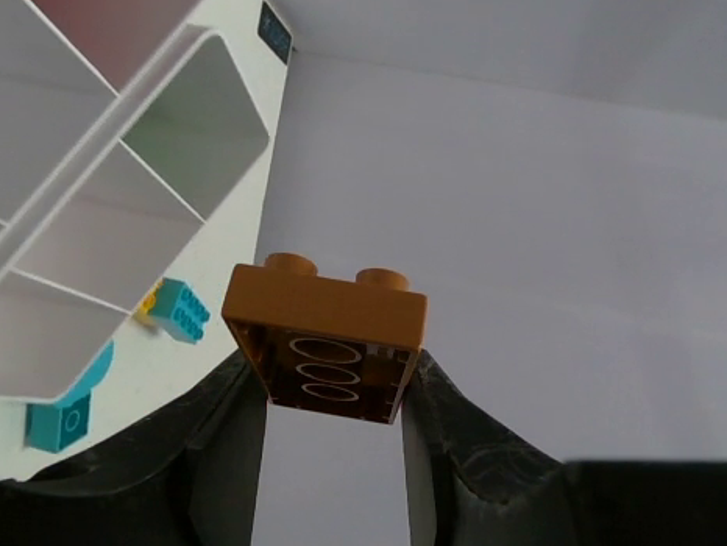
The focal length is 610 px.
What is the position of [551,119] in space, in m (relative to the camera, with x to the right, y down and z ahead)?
(0.223, -0.182, 0.732)

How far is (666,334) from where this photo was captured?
2.354 ft

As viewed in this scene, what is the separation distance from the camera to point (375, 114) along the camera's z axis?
760 mm

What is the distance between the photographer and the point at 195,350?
23.73 inches

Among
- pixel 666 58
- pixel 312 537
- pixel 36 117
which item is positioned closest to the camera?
pixel 36 117

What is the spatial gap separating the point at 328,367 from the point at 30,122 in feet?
0.471

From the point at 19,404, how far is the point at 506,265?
0.546 meters

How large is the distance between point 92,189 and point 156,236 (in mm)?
35

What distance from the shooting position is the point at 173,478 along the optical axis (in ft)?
0.241

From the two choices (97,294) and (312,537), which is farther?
(312,537)

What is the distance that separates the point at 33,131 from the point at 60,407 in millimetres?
215

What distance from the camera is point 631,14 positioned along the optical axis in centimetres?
49.6

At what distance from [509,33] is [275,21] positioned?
0.790 feet

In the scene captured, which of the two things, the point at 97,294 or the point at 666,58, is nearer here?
the point at 97,294

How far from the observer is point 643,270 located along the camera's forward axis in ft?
2.363

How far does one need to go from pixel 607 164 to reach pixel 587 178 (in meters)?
0.028

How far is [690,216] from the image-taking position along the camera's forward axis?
2.336 ft

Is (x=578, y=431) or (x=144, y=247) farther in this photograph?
(x=578, y=431)

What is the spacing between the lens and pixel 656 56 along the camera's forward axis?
1.868 ft

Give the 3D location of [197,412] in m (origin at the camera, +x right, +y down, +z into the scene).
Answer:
(-0.027, 0.023, 0.098)

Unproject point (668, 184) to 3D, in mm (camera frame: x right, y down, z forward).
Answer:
(355, -102, 715)

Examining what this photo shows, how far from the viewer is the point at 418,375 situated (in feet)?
0.390

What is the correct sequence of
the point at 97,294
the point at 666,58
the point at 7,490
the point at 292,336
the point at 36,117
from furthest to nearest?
the point at 666,58, the point at 97,294, the point at 36,117, the point at 292,336, the point at 7,490
